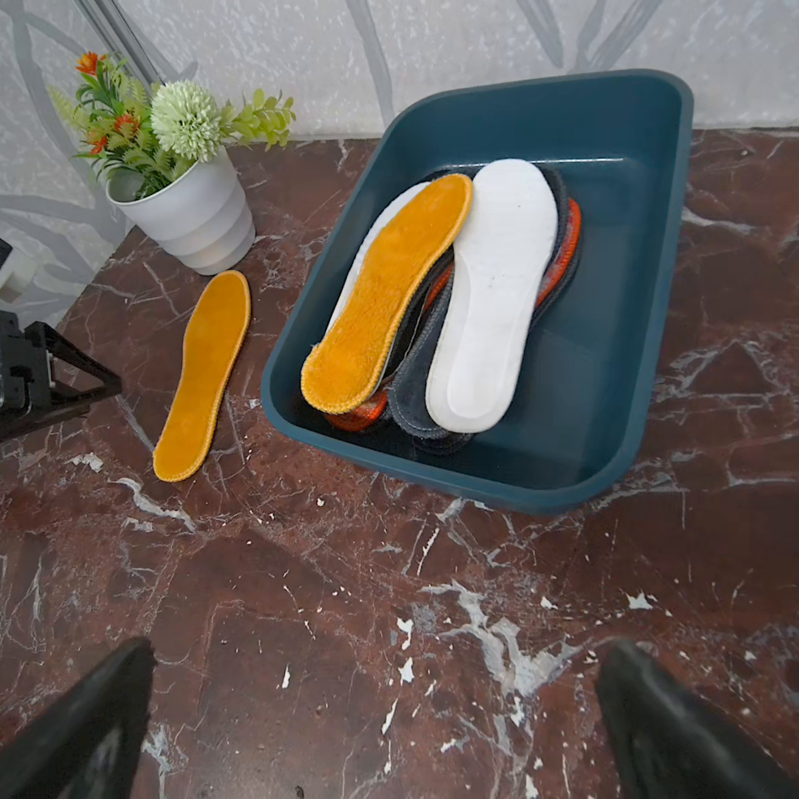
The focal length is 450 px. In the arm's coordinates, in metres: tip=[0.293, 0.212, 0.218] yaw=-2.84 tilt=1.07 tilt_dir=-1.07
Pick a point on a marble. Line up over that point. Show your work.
Marble: pixel (381, 628)
Going straight down, the gripper lands at: (490, 694)
Offset right in the picture ≈ -0.066 m
Offset up in the picture ≈ 0.034 m
Picture right, in the arm's axes = (cos(yaw), sin(yaw)) = (cos(-2.84), sin(-2.84)) = (-0.955, -0.297)
Picture up, in the arm's axes = (-sin(yaw), cos(yaw)) = (0.297, -0.955)
Move = offset right · picture right + offset up · picture up = -0.066 · (-0.955, -0.297) + 0.034 · (0.297, -0.955) = (0.073, -0.013) m
Target = tip + move = (0.293, 0.212) + (0.073, -0.013) = (0.366, 0.199) m
Distance to move = √(0.073² + (-0.013)²) = 0.074 m
Already lined up (within 0.02 m)? 0.074 ≥ 0.02, so no
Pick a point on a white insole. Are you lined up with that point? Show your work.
White insole: pixel (505, 240)
Going straight down, the gripper lands at: (490, 694)
Offset right in the picture ≈ 0.053 m
Offset up in the picture ≈ 0.278 m
Picture right, in the arm's axes = (cos(yaw), sin(yaw)) = (cos(-2.84), sin(-2.84)) = (-0.955, -0.297)
Picture up, in the arm's axes = (-sin(yaw), cos(yaw)) = (0.297, -0.955)
Move = offset right · picture right + offset up · picture up = 0.053 · (-0.955, -0.297) + 0.278 · (0.297, -0.955) = (0.032, -0.281) m
Target = tip + move = (0.293, 0.212) + (0.032, -0.281) = (0.325, -0.069) m
Distance to move = √(0.032² + (-0.281)²) = 0.283 m
Lined up (within 0.02 m)? 0.283 ≥ 0.02, so no
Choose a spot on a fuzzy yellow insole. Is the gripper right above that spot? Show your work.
Fuzzy yellow insole: pixel (345, 361)
Going straight down, the gripper lands at: (490, 694)
Offset right in the picture ≈ -0.072 m
Offset up in the picture ≈ 0.190 m
Picture right, in the arm's axes = (cos(yaw), sin(yaw)) = (cos(-2.84), sin(-2.84)) = (-0.955, -0.297)
Picture up, in the arm's axes = (-sin(yaw), cos(yaw)) = (0.297, -0.955)
Move = offset right · picture right + offset up · picture up = -0.072 · (-0.955, -0.297) + 0.190 · (0.297, -0.955) = (0.125, -0.160) m
Target = tip + move = (0.293, 0.212) + (0.125, -0.160) = (0.418, 0.052) m
Distance to move = √(0.125² + (-0.160)²) = 0.203 m
Lined up (within 0.02 m)? 0.203 ≥ 0.02, so no
